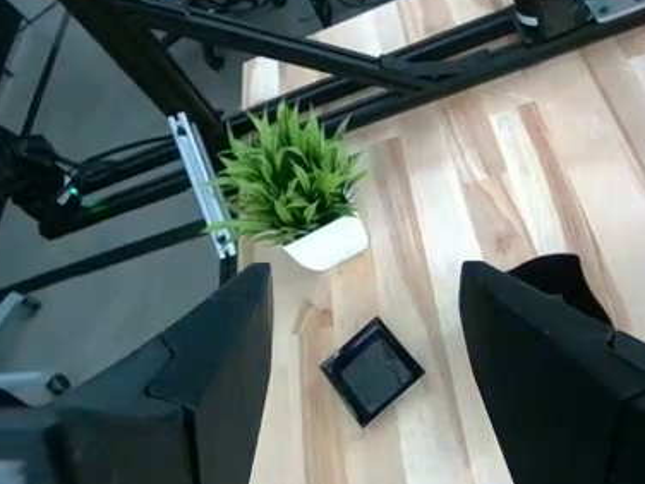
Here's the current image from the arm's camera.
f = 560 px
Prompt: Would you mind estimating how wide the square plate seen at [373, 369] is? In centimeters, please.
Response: The real width of the square plate seen at [373, 369] is roughly 6.0 cm.

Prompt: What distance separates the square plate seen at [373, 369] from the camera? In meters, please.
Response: Along the camera's viewing axis, the square plate seen at [373, 369] is 0.432 m out.

